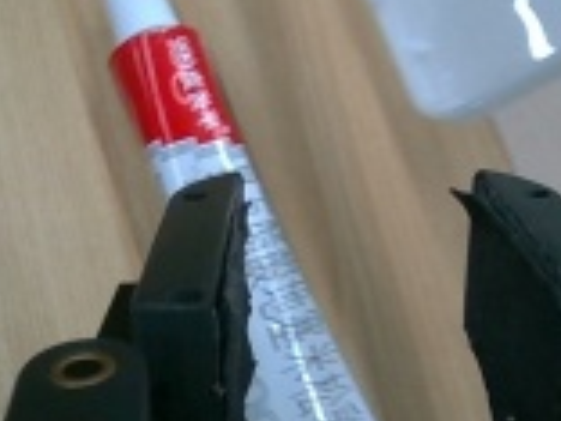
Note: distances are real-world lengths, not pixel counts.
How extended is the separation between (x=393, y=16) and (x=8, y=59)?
0.319ft

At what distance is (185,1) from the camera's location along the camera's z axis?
194 millimetres

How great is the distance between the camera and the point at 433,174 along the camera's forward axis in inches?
7.36

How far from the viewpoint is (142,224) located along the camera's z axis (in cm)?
17.4

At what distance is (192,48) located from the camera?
0.551 feet

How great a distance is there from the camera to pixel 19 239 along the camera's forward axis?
16.9 centimetres

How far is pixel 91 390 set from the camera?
65 mm

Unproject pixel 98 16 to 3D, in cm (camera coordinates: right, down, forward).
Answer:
(-4.4, -4.7, 18.9)

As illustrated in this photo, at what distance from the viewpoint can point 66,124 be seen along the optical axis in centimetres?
17.9

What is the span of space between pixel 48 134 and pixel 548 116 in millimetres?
122

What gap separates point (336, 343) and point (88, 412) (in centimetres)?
11.2

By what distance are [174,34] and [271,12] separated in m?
0.037

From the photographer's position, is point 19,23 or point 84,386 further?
point 19,23

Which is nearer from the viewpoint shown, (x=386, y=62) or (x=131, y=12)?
(x=131, y=12)

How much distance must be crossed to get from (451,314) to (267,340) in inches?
1.83

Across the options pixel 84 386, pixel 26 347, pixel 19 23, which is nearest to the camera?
pixel 84 386

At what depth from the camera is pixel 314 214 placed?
0.590 feet

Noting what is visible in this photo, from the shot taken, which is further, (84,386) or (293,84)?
(293,84)

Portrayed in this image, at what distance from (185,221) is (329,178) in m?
0.099

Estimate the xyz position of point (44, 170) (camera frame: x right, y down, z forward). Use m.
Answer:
(-0.052, -0.009, 0.175)

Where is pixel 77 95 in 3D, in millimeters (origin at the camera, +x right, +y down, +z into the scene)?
(-47, -27, 182)

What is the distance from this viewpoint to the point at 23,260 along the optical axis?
16.8 centimetres

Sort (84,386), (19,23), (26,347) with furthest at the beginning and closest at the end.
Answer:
(19,23), (26,347), (84,386)
